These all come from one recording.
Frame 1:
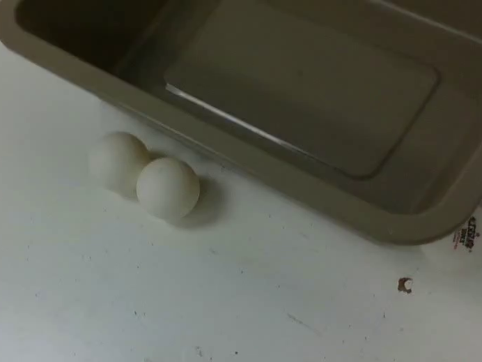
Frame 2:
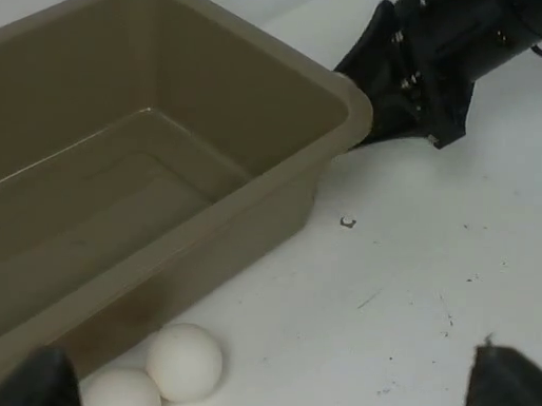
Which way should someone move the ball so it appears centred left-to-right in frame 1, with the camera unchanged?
Right.
